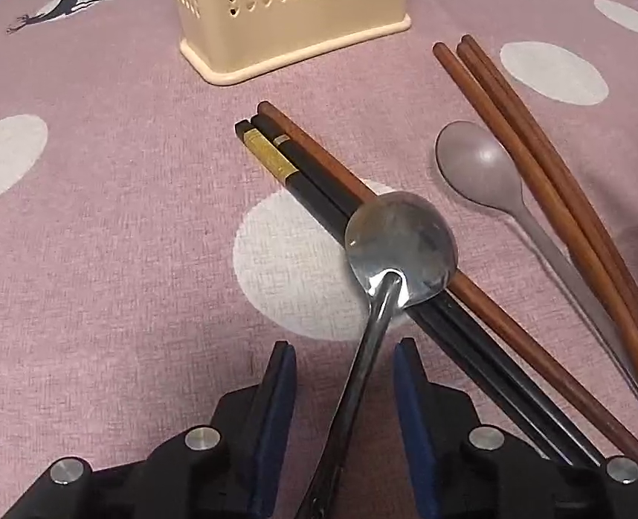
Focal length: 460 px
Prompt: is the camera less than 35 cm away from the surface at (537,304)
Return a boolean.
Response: True

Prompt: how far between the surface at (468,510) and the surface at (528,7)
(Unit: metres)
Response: 0.348 m.

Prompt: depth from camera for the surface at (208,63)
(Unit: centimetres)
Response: 21.1 cm.

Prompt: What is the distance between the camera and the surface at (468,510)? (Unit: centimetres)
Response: 6.5 cm.

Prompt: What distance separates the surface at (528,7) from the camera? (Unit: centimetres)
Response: 28.4 cm.

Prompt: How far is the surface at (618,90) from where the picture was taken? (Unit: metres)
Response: 0.222 m.

